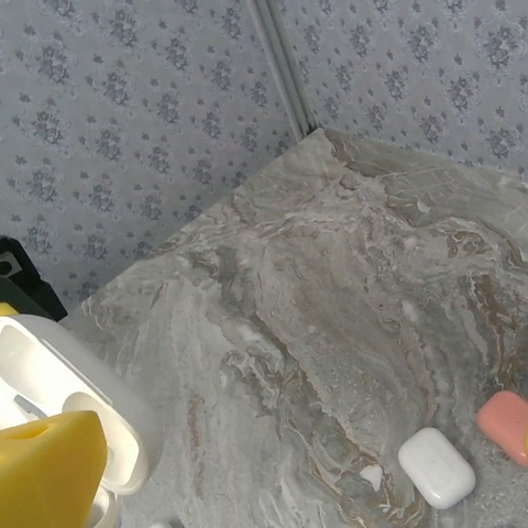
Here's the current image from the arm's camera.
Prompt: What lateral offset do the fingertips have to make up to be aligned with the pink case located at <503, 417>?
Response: right by 15.6 cm

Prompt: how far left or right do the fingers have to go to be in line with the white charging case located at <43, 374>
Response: left by 7.1 cm

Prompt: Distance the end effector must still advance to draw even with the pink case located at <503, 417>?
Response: 19.1 cm

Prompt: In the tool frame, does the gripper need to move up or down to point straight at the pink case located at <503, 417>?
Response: down

